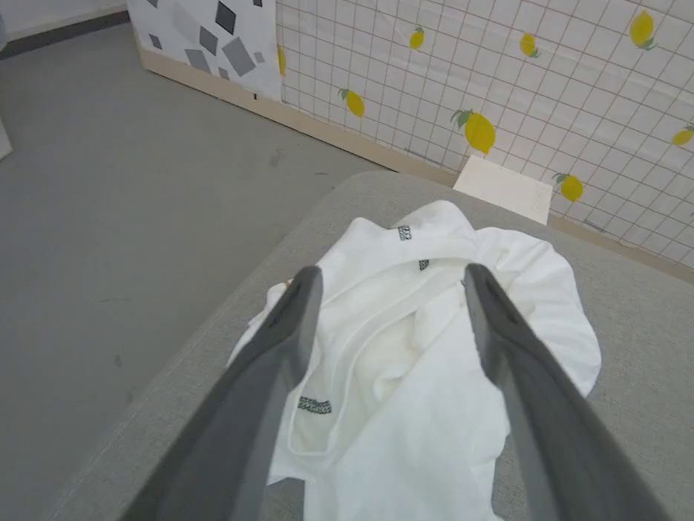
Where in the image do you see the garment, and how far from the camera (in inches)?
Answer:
(408, 368), 7.8 inches
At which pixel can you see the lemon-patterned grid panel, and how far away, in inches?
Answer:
(580, 91), 26.9 inches
